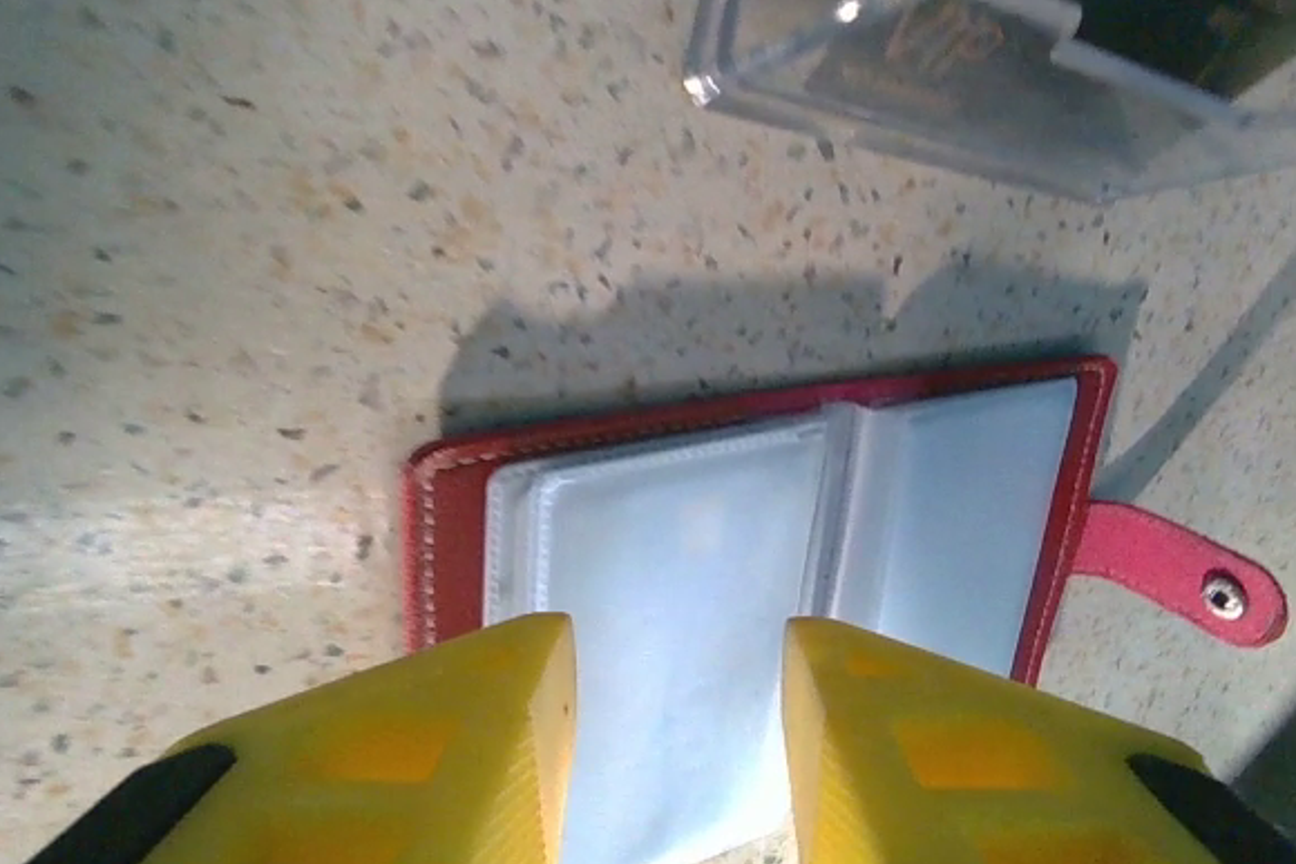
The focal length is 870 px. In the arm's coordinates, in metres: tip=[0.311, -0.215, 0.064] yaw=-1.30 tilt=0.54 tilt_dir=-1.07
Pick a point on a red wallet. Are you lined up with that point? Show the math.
Red wallet: pixel (1198, 579)
Going straight down, the gripper lands at: (529, 486)
Gap right in the picture ≈ 0.153 m
Gap up in the picture ≈ -0.058 m
Picture right, in the arm's axes = (cos(yaw), sin(yaw)) = (cos(-1.30), sin(-1.30)) = (0.267, -0.964)
Picture up, in the arm's axes = (-sin(yaw), cos(yaw)) = (0.964, 0.267)
Move = gap right · picture right + gap up · picture up = 0.153 · (0.267, -0.964) + (-0.058) · (0.964, 0.267) = (-0.015, -0.163) m
New position = tip + move = (0.311, -0.215) + (-0.015, -0.163) = (0.296, -0.378) m
Distance to move = √((-0.015)² + (-0.163)²) = 0.164 m
Lined up (within 0.02 m)? 0.164 ≥ 0.02, so no
